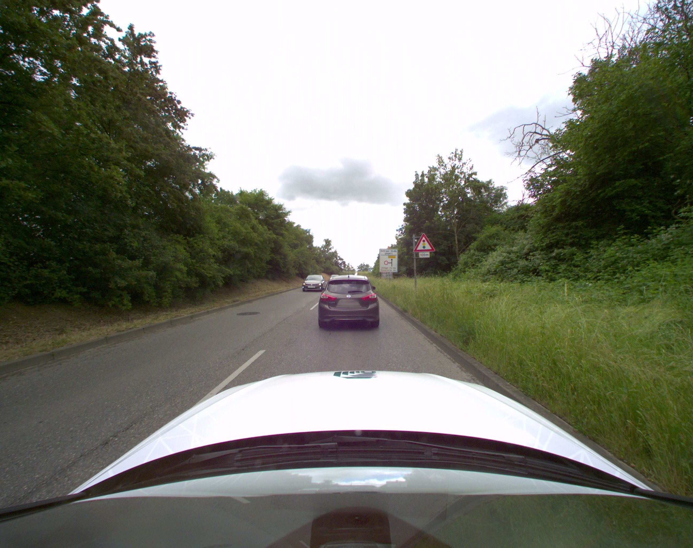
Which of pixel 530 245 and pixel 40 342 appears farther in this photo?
pixel 530 245

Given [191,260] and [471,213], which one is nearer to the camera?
[191,260]

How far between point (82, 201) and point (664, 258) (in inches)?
684

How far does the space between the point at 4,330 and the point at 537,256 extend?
18030mm

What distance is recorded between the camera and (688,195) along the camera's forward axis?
904cm

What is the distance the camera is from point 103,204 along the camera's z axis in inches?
344

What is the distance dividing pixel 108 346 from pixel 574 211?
60.0 ft

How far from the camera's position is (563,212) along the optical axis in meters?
13.1

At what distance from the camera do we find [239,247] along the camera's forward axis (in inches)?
587

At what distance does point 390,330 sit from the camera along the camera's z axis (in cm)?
716

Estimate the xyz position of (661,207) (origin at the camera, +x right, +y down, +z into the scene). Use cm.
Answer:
(1187, -246, 993)

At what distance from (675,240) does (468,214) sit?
22.8 metres

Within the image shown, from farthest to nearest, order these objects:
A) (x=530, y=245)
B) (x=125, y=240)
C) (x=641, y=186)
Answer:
(x=530, y=245)
(x=641, y=186)
(x=125, y=240)

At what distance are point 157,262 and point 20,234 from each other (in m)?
3.40

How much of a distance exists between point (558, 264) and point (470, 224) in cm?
1707

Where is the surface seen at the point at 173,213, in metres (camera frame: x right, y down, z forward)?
(-7.81, -2.57, 11.39)

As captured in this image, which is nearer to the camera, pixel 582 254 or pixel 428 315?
pixel 428 315

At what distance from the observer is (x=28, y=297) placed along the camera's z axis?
667 cm

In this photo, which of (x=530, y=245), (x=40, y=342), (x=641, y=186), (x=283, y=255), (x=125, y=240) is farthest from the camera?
(x=283, y=255)

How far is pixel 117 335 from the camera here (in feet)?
19.9

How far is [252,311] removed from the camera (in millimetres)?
10806

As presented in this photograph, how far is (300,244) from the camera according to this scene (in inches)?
1487

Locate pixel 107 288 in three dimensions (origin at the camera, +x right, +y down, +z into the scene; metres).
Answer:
(-7.82, 0.50, 8.33)
